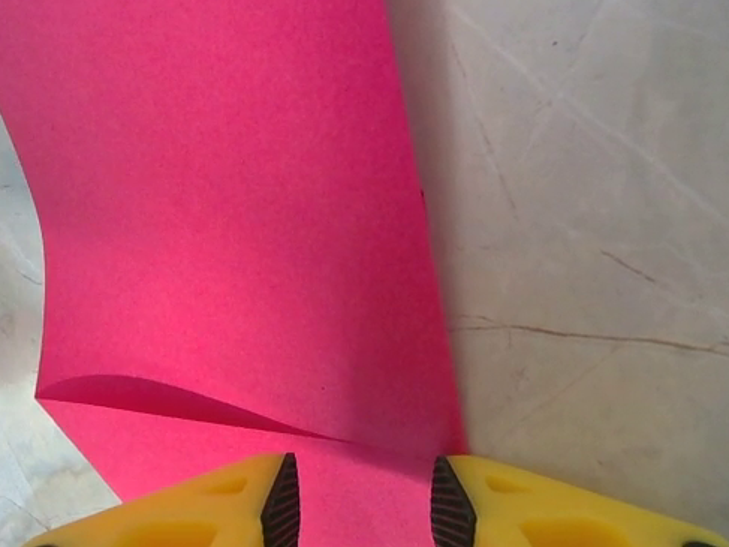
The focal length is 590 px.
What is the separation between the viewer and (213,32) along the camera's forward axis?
8.9 cm

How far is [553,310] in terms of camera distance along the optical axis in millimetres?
77

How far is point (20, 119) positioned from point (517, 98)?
0.355ft

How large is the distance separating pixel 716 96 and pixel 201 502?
0.246 feet

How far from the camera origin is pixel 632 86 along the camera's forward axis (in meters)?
0.064

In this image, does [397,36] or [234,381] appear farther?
[234,381]

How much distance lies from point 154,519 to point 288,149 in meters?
0.053

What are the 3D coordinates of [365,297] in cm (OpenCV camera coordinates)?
(0.0, 0.4, 9.0)

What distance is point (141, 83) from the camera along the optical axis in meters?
0.100

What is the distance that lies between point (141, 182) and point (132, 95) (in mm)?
15

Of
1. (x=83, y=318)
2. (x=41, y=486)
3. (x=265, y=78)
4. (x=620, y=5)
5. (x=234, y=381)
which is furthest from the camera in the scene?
(x=41, y=486)

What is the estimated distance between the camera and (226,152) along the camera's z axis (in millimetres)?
95

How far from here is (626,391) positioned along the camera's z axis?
0.075m

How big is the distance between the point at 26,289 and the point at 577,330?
0.440 feet

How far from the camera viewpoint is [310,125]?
0.281 feet

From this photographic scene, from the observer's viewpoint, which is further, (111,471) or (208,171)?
(111,471)

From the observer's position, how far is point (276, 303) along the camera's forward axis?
9.9 cm

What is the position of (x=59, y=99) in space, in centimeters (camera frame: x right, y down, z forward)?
(-6.0, -3.4, 11.4)

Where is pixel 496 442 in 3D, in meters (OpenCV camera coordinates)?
(0.019, 0.025, 0.087)

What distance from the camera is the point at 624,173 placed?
0.221 feet

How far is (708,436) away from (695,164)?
33 mm

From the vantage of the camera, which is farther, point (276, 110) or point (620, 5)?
point (276, 110)

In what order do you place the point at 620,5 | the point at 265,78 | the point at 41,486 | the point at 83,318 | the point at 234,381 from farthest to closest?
1. the point at 41,486
2. the point at 83,318
3. the point at 234,381
4. the point at 265,78
5. the point at 620,5
